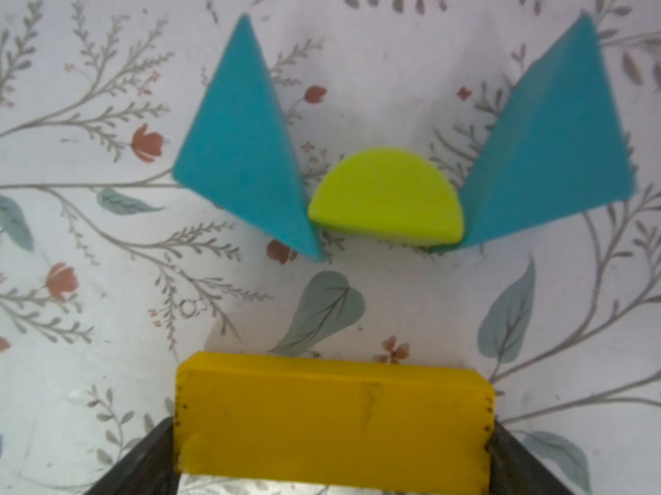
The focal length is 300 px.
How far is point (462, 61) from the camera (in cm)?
9.7
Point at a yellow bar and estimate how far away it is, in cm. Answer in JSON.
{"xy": [382, 426], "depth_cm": 8.4}
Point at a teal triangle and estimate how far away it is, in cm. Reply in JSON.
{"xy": [238, 165], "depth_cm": 7.1}
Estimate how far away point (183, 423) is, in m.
0.086
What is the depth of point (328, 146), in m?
0.099
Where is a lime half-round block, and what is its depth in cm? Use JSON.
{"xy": [385, 195], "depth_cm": 6.9}
